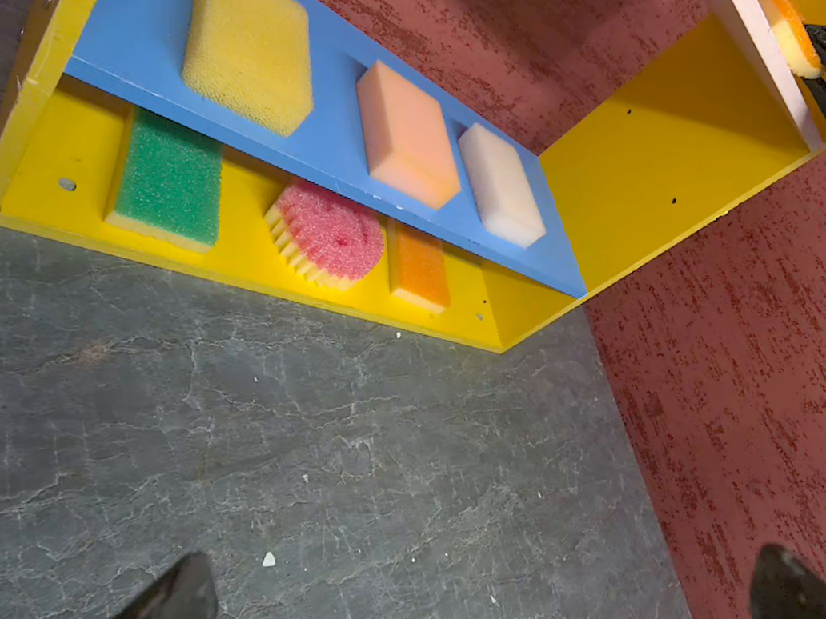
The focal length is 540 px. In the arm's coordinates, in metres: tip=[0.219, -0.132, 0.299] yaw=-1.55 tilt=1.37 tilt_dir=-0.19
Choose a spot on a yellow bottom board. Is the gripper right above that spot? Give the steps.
Yellow bottom board: pixel (59, 189)
Where the gripper would land: below the image
Gap right in the image ≈ -0.115 m
Gap up in the image ≈ 0.269 m
Image right, in the arm's axes = (cos(yaw), sin(yaw)) = (cos(-1.55), sin(-1.55)) = (0.021, -1.000)
Image up, in the arm's axes = (-sin(yaw), cos(yaw)) = (1.000, 0.021)
Move = gap right × image right + gap up × image up = -0.115 × (0.021, -1.000) + 0.269 × (1.000, 0.021) = (0.267, 0.121) m
Goal = tip + move = (0.219, -0.132) + (0.267, 0.121) = (0.486, -0.011) m
Distance to move = √(0.267² + 0.121²) = 0.293 m
Lined up (within 0.02 m)? 0.293 ≥ 0.02, so no
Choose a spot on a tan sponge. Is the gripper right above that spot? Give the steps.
Tan sponge: pixel (246, 69)
Where the gripper would land: below the image
Gap right in the image ≈ -0.067 m
Gap up in the image ≈ 0.275 m
Image right, in the arm's axes = (cos(yaw), sin(yaw)) = (cos(-1.55), sin(-1.55)) = (0.021, -1.000)
Image up, in the arm's axes = (-sin(yaw), cos(yaw)) = (1.000, 0.021)
Move = gap right × image right + gap up × image up = -0.067 × (0.021, -1.000) + 0.275 × (1.000, 0.021) = (0.274, 0.073) m
Goal = tip + move = (0.219, -0.132) + (0.274, 0.073) = (0.493, -0.059) m
Distance to move = √(0.274² + 0.073²) = 0.284 m
Lined up (within 0.02 m)? 0.284 ≥ 0.02, so no
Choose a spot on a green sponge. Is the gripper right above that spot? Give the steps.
Green sponge: pixel (166, 196)
Where the gripper would land: below the image
Gap right in the image ≈ -0.062 m
Gap up in the image ≈ 0.295 m
Image right, in the arm's axes = (cos(yaw), sin(yaw)) = (cos(-1.55), sin(-1.55)) = (0.021, -1.000)
Image up, in the arm's axes = (-sin(yaw), cos(yaw)) = (1.000, 0.021)
Move = gap right × image right + gap up × image up = -0.062 × (0.021, -1.000) + 0.295 × (1.000, 0.021) = (0.294, 0.068) m
Goal = tip + move = (0.219, -0.132) + (0.294, 0.068) = (0.513, -0.064) m
Distance to move = √(0.294² + 0.068²) = 0.302 m
Lined up (within 0.02 m)? 0.302 ≥ 0.02, so no
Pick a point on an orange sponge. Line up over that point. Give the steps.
Orange sponge: pixel (411, 162)
Where the gripper would land: below the image
Gap right in the image ≈ 0.054 m
Gap up in the image ≈ 0.313 m
Image right, in the arm's axes = (cos(yaw), sin(yaw)) = (cos(-1.55), sin(-1.55)) = (0.021, -1.000)
Image up, in the arm's axes = (-sin(yaw), cos(yaw)) = (1.000, 0.021)
Move = gap right × image right + gap up × image up = 0.054 × (0.021, -1.000) + 0.313 × (1.000, 0.021) = (0.314, -0.047) m
Goal = tip + move = (0.219, -0.132) + (0.314, -0.047) = (0.533, -0.179) m
Distance to move = √(0.314² + (-0.047)²) = 0.317 m
Lined up to begin with (within 0.02 m)? 0.317 ≥ 0.02, so no
